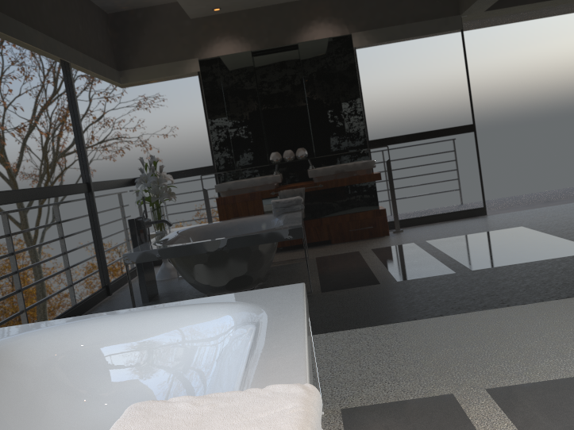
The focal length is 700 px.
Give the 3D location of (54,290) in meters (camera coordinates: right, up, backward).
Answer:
(-1.31, -0.43, -3.93)

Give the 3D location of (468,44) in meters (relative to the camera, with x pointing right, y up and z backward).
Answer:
(0.96, 0.90, -3.79)

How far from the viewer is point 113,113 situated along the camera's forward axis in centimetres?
385

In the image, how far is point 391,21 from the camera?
3784mm

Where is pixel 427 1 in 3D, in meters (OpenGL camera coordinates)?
(0.74, 1.13, -3.77)

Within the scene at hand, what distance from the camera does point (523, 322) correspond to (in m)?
3.53

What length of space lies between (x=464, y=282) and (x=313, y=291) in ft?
2.72

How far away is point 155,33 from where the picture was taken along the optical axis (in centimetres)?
381

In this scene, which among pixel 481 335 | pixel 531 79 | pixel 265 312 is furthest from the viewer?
pixel 531 79

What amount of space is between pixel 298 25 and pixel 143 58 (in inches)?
33.6

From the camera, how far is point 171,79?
151 inches

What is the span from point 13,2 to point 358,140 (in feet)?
6.61

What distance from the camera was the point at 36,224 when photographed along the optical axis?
390cm

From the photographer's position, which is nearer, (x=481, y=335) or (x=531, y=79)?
(x=481, y=335)

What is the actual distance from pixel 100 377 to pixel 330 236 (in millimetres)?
1701

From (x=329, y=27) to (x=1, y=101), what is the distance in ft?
6.03

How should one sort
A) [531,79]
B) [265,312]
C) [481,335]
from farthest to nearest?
[531,79], [481,335], [265,312]

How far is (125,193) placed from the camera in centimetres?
388

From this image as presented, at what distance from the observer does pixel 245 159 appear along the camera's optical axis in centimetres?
385

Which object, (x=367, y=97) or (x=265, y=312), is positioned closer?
(x=265, y=312)

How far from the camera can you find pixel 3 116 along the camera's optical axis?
3859mm

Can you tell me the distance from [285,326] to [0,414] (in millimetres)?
1038

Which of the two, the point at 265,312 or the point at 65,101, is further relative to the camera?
the point at 65,101
